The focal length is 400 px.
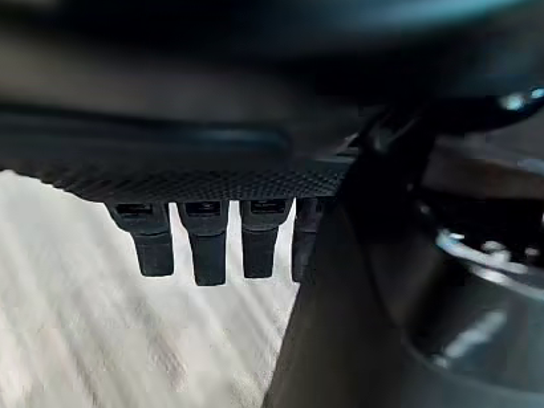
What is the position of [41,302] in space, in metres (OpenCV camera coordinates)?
(-0.433, 0.186, 0.721)

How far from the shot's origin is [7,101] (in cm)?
5.3

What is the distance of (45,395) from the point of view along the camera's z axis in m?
0.637

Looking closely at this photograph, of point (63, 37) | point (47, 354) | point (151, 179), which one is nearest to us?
point (63, 37)

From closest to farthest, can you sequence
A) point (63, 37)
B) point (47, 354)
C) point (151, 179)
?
point (63, 37), point (151, 179), point (47, 354)

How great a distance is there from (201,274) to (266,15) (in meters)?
0.146

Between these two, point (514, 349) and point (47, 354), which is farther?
point (47, 354)

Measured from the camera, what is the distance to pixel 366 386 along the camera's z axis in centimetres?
6.3

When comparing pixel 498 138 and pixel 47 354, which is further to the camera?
pixel 47 354

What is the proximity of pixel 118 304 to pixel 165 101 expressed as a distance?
739mm

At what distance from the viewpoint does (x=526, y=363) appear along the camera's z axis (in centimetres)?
5.2

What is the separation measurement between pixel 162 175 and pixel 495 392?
6.6 centimetres

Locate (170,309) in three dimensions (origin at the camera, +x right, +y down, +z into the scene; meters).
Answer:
(-0.184, 0.191, 0.705)

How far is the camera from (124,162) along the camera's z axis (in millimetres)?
66

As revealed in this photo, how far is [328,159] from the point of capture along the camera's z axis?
0.075 m

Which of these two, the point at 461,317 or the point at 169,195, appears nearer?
the point at 461,317

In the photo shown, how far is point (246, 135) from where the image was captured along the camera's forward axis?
2.43 inches

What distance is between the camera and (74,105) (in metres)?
0.055

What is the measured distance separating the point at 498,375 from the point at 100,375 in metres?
0.731

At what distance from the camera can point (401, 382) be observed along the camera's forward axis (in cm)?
5.9

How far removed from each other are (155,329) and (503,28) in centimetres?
72.3

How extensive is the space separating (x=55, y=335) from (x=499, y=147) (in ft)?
2.626

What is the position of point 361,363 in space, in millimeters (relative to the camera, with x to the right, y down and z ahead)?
(14, 26, 63)
